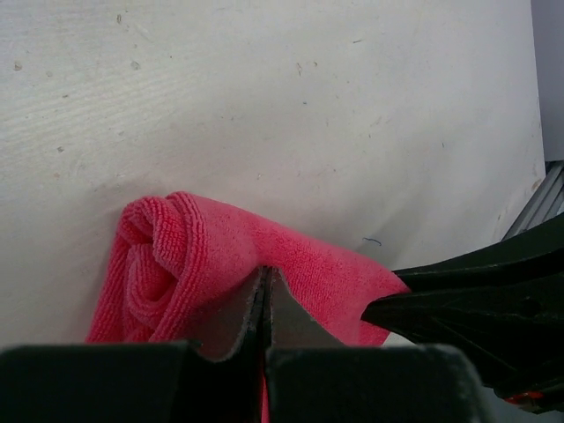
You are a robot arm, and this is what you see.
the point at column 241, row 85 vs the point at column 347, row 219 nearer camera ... the point at column 241, row 85
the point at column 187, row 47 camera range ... 16.2 cm
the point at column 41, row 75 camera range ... 12.7 cm
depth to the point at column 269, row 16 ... 19.1 cm
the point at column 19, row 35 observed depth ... 12.3 cm
